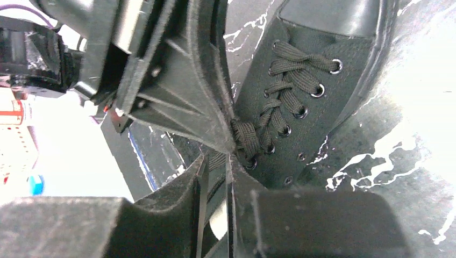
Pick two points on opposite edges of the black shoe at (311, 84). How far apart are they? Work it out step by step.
Real size ≈ 8.5 cm
Edges: (253, 58), (357, 105)
Apparent size = √((357 - 253)² + (105 - 58)²) = 114 px
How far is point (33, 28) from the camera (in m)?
0.27
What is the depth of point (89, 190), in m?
0.44
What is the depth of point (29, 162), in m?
0.61
